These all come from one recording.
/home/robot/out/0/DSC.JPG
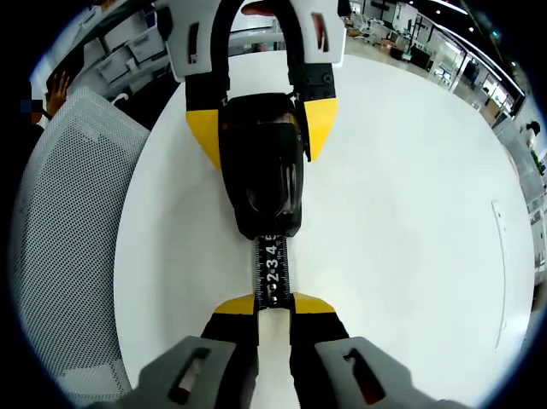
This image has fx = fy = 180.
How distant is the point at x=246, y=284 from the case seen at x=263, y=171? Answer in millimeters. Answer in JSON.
{"result_mm": 89}
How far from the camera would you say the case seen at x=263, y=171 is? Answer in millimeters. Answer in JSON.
{"result_mm": 86}
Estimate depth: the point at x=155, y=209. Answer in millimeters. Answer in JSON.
{"result_mm": 157}
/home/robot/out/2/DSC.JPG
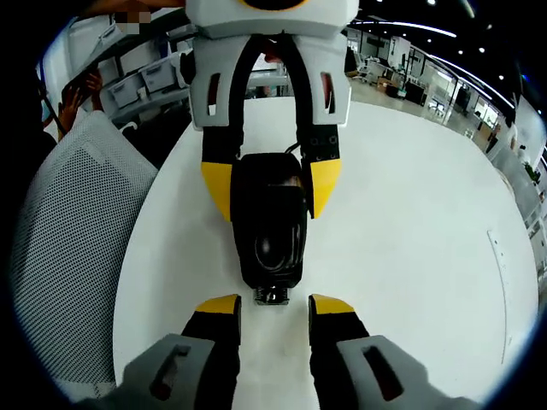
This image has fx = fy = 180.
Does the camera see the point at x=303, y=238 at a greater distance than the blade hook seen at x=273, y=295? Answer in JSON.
{"result": false}
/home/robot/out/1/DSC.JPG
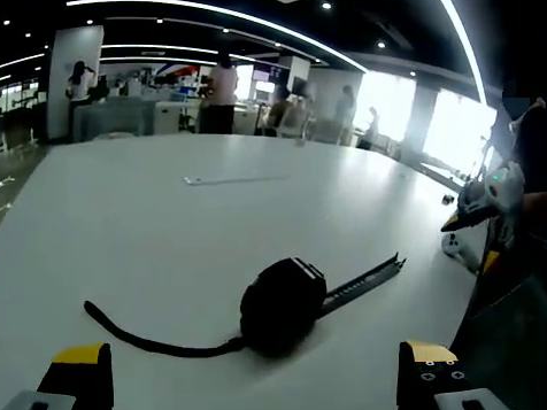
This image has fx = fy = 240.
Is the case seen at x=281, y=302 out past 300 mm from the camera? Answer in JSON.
{"result": false}
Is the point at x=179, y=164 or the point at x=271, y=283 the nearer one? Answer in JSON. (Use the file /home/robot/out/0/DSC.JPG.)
{"result": "point at x=271, y=283"}
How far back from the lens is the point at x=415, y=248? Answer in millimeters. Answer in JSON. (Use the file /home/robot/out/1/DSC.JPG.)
{"result_mm": 485}
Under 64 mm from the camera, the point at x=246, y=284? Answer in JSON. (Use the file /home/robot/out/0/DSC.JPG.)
{"result": false}
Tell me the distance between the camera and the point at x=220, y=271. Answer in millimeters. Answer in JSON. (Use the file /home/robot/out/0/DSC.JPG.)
{"result_mm": 133}
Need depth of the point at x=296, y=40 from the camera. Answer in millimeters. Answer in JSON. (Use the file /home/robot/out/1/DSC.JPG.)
{"result_mm": 4902}
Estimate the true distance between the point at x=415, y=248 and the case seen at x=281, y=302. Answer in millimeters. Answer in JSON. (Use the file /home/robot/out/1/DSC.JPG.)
{"result_mm": 430}
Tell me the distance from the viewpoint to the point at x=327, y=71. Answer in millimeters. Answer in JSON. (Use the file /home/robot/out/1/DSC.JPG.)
{"result_mm": 6020}
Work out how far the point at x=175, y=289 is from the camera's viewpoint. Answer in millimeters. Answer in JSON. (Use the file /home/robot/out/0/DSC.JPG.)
{"result_mm": 127}
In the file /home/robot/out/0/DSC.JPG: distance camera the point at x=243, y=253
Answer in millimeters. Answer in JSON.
{"result_mm": 138}
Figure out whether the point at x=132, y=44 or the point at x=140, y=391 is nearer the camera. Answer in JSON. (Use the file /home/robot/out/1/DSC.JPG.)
{"result": "point at x=140, y=391"}
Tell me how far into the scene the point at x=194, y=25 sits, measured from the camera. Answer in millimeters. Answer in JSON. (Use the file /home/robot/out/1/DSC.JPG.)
{"result_mm": 4367}
